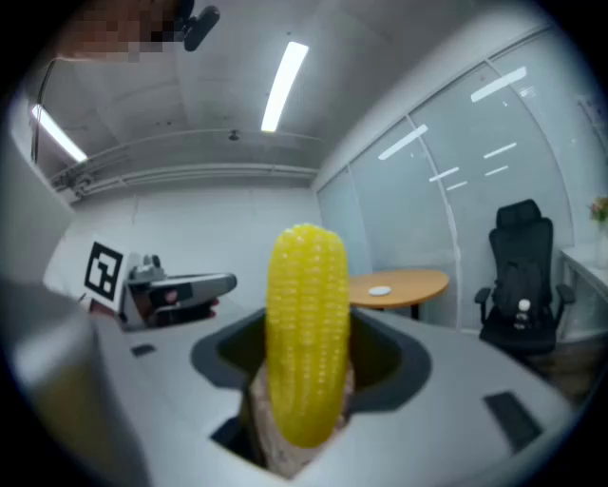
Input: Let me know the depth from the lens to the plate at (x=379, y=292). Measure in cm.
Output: Estimated at 86.8 cm.
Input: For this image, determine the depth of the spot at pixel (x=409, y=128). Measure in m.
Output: Estimated at 1.075 m.
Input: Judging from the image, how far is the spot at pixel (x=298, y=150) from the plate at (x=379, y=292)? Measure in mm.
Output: Close to 3330 mm.
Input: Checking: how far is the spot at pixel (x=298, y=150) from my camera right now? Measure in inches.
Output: 119.4 in or so.
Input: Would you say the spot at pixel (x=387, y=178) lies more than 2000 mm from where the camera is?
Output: No
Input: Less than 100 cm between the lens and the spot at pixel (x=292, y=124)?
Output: No
